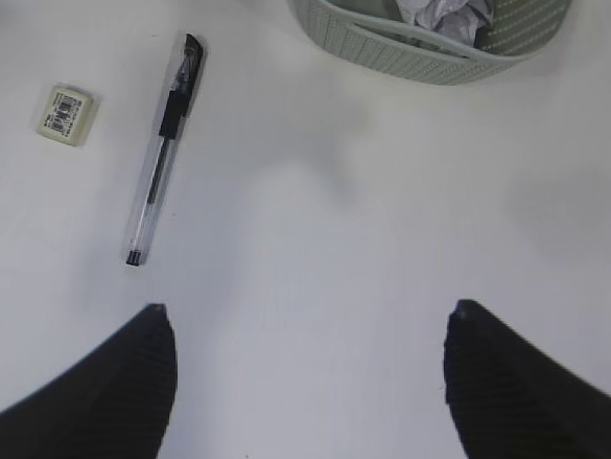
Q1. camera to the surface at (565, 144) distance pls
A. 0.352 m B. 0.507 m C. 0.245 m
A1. A.

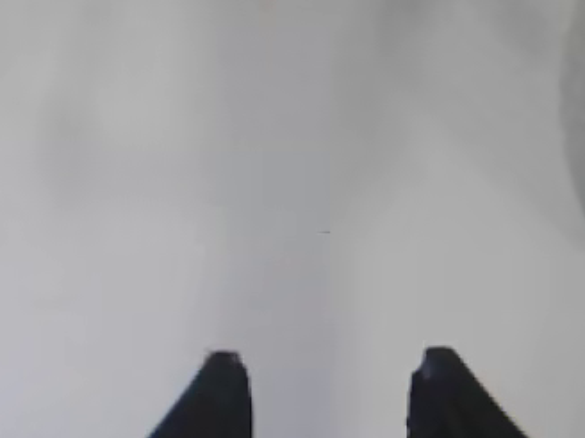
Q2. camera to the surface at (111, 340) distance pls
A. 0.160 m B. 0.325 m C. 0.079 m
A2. B.

